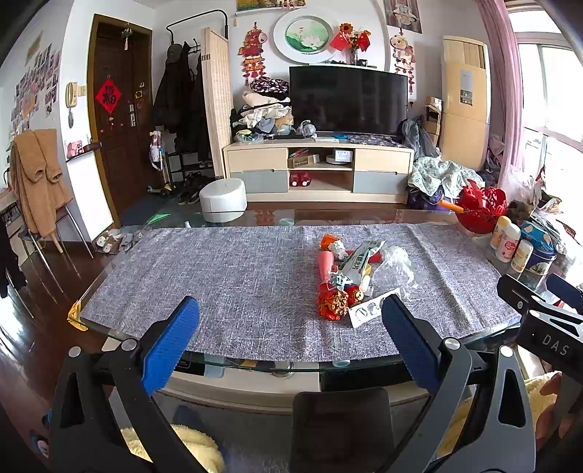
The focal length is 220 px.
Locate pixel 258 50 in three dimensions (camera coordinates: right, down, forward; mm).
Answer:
(-314, -1726, 1561)

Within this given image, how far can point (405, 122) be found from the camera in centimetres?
168.1

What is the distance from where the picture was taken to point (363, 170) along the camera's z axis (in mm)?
1603

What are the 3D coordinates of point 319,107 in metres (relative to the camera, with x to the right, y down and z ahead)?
(0.234, -1.104, 1.727)

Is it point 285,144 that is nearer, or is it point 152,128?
point 285,144

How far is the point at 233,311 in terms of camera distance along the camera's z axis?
1.224ft

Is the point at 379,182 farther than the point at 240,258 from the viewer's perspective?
Yes

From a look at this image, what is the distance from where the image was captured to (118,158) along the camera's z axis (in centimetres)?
168.0

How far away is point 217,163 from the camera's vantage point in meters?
1.606

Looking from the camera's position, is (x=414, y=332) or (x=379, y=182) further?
(x=379, y=182)

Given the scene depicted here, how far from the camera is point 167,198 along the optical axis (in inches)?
79.72

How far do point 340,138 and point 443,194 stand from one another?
0.942 m

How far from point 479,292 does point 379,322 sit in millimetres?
267

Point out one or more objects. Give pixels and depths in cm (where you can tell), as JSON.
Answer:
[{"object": "grey table mat", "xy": [237, 277], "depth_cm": 45.1}, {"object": "white round stool", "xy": [223, 194], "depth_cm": 134.2}, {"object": "TV cabinet", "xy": [317, 174]}]

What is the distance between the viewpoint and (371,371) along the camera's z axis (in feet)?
1.330

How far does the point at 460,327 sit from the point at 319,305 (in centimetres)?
26.9

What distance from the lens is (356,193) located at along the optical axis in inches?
66.95

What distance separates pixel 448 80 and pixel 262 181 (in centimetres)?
193.4
